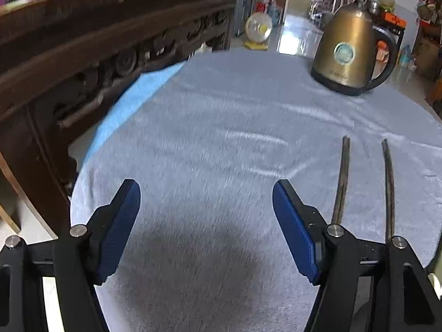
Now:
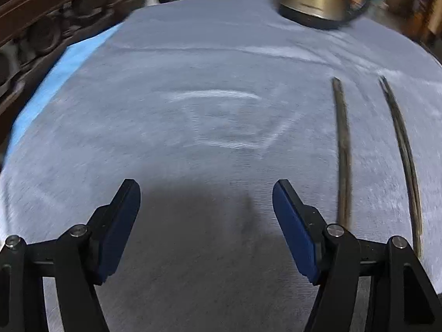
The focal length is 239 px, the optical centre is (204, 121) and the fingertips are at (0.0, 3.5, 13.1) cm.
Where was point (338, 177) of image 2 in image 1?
[334, 205]
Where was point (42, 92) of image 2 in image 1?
[122, 108]
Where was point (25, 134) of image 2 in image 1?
[109, 138]
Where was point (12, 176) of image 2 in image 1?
[97, 166]
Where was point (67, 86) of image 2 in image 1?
[144, 109]
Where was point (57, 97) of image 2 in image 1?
[136, 115]
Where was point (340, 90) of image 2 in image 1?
[348, 146]
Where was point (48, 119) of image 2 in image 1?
[130, 131]
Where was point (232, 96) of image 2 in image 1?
[268, 140]
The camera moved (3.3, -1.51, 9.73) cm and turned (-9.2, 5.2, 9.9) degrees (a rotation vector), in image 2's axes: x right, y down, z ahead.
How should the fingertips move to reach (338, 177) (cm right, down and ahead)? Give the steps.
In image 1: (334, 205)
Lens distortion: too large to triangulate
Depth: about 18.1 cm
Right of the camera: about 11.7 cm
Down from the camera: about 4.9 cm
From the fingertips = (right, down, depth) - fingertips = (11.7, 4.9, 18.1) - (0.0, 3.5, 13.1) = (11.7, 1.4, 5.0) cm
Would closing now pinch that exact spot? no
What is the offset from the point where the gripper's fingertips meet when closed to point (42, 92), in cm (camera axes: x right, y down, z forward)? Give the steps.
In image 1: (122, 108)
Lens distortion: too large to triangulate
Depth: about 25.1 cm
Right of the camera: about -20.5 cm
Down from the camera: about -3.7 cm
From the fingertips = (right, down, depth) - fingertips = (-20.5, -3.7, 25.1) - (0.0, 3.5, 13.1) = (-20.5, -7.2, 12.0) cm
Would closing now pinch that exact spot? no
